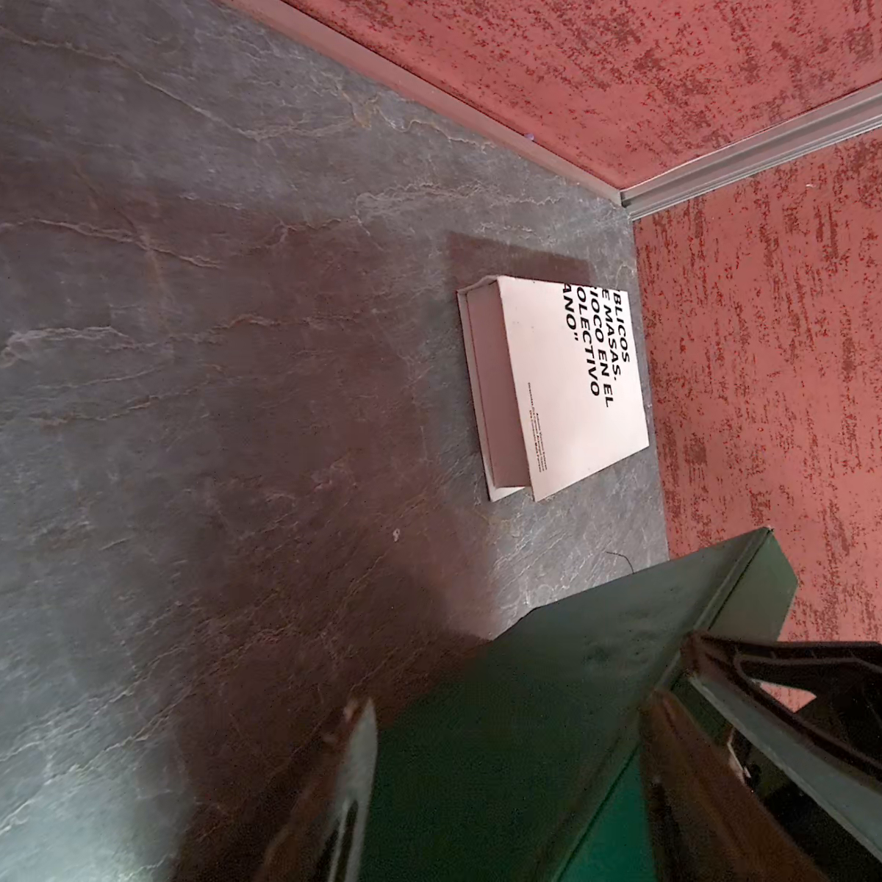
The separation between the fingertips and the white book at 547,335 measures 33 centimeters.
